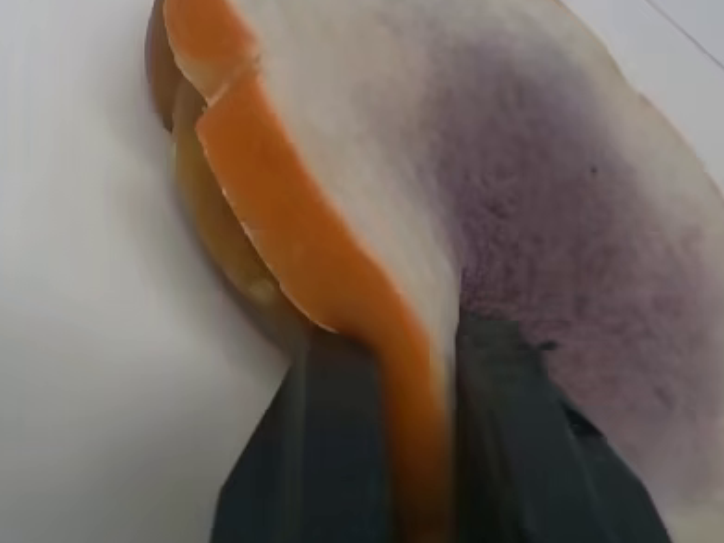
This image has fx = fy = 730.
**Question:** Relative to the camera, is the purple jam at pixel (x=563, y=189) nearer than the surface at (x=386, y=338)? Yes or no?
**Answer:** no

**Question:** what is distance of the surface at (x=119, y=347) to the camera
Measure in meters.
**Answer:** It's roughly 0.104 m from the lens.

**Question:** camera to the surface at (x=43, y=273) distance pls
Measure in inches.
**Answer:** Roughly 4.1 in.

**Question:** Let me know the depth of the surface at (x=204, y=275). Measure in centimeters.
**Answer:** I'd say 11.5 cm.

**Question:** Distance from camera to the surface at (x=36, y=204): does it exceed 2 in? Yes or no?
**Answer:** yes

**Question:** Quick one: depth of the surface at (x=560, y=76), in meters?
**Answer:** The depth is 0.135 m.

